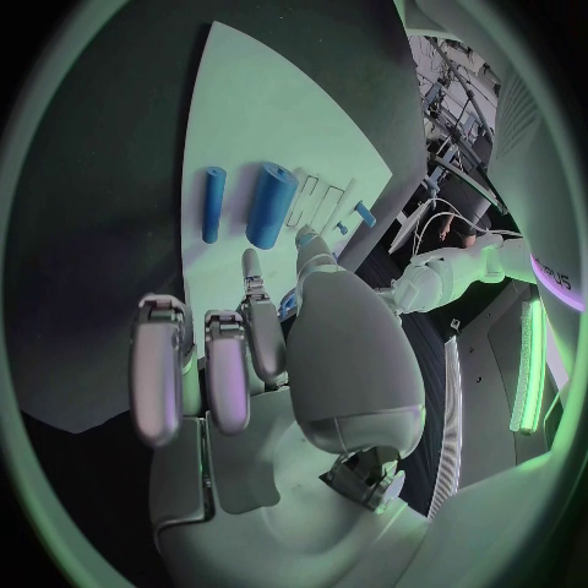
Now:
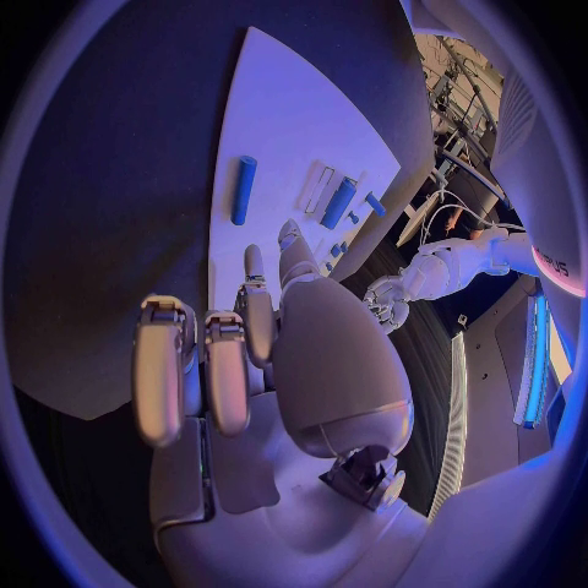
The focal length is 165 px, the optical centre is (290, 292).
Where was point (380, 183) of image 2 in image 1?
[370, 191]
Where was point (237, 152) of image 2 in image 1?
[203, 163]
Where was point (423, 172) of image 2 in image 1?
[415, 178]
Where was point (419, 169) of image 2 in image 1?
[412, 176]
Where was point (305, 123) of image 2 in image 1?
[283, 126]
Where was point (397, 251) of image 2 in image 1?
[389, 258]
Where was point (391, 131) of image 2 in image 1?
[382, 136]
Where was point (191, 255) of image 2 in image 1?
[163, 274]
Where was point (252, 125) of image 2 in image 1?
[220, 132]
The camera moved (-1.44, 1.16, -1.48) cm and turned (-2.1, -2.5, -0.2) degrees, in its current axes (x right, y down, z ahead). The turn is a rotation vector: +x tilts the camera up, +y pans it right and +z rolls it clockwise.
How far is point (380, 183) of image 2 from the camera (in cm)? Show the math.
Same point in image 1: (370, 191)
Lens distortion: too large to triangulate
Depth by eye: about 28.0 cm
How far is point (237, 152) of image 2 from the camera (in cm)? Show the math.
Same point in image 1: (203, 163)
Lens distortion: too large to triangulate
Depth by eye: about 10.7 cm
